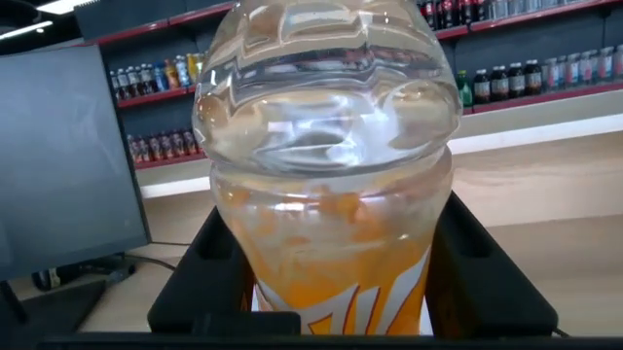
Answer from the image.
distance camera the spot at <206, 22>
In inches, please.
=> 64.4
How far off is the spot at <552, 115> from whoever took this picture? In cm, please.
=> 38.3
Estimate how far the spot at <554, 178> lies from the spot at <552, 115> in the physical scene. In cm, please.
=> 12.0
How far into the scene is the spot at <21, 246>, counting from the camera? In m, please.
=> 0.411
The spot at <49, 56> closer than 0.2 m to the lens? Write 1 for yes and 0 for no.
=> 0
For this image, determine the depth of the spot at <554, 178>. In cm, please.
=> 45.5
